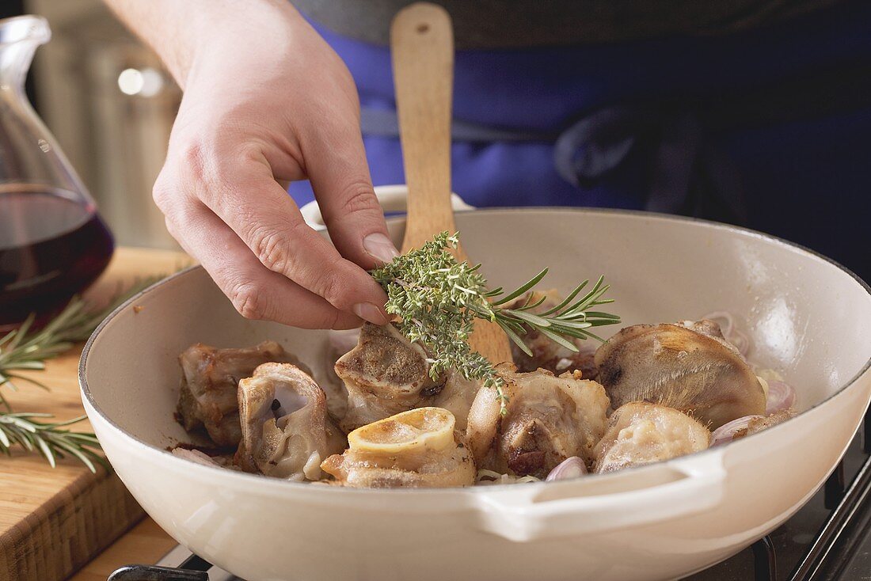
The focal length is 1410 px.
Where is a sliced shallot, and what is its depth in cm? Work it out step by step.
Position in the image: (731, 430)
Endpoints: (711, 442), (763, 415)
Apparent size = √((763 - 711)² + (442 - 415)²) = 59 px
Real size ≈ 2.4 cm
Distance from the camera = focal length × real size / apparent size = 1410 × 2.4 / 59 = 57.4 cm
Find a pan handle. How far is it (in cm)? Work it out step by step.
Position in the image: (606, 500)
Endpoints: (480, 521), (725, 479)
Apparent size = √((725 - 480)² + (521 - 479)²) = 249 px
Real size ≈ 8.0 cm
Distance from the camera = focal length × real size / apparent size = 1410 × 8.0 / 249 = 45.3 cm
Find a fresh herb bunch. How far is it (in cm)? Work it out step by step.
Position in the image: (467, 298)
Endpoints: (373, 277), (617, 322)
Apparent size = √((617 - 373)² + (322 - 277)²) = 248 px
Real size ≈ 10.0 cm
Distance from the camera = focal length × real size / apparent size = 1410 × 10.0 / 248 = 56.9 cm
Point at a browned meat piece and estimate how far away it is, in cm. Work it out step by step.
Position in the image: (679, 371)
Endpoints: (595, 352), (763, 392)
Apparent size = √((763 - 595)² + (392 - 352)²) = 173 px
Real size ≈ 7.2 cm
Distance from the camera = focal length × real size / apparent size = 1410 × 7.2 / 173 = 58.7 cm
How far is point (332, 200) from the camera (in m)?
0.623
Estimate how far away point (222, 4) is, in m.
0.698
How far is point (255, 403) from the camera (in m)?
0.581
